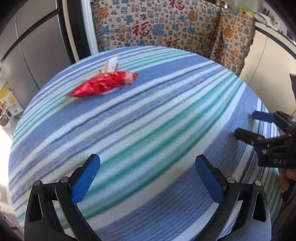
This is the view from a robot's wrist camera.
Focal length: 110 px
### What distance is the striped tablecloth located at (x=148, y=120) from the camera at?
Approximately 6.2 in.

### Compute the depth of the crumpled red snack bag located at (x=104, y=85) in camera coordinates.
Approximately 6.8 in.

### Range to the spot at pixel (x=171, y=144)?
Approximately 5.4 in.

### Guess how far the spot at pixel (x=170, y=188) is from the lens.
Approximately 4.1 in.

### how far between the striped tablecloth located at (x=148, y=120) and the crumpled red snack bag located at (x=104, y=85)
Approximately 3.7 in.

